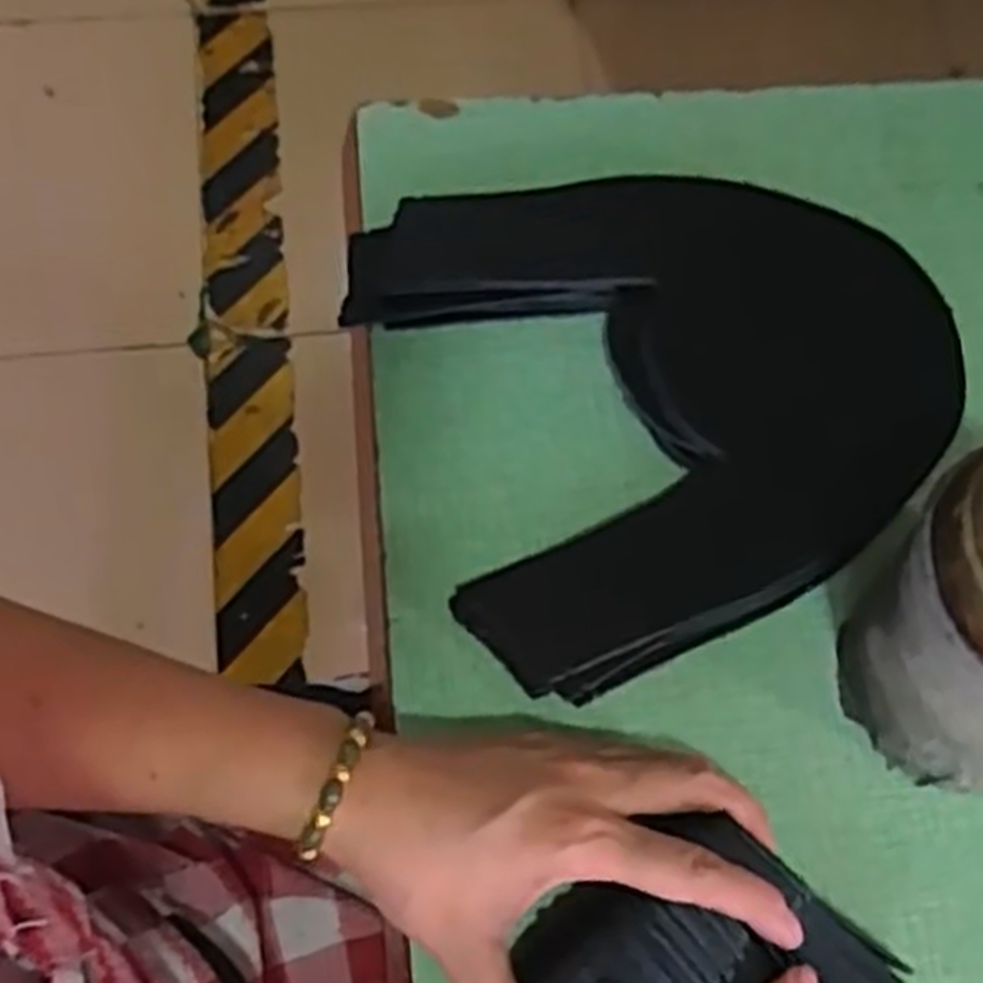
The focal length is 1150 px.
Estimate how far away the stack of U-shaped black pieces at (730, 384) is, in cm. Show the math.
Edges: (343, 322), (955, 322)
Physical size ≈ 27.0 cm
Size in pixels = 955 - 343 = 612 px
Depth = focal length × physical size / size in pixels = 1150 × 27.0 / 612 = 50.7 cm
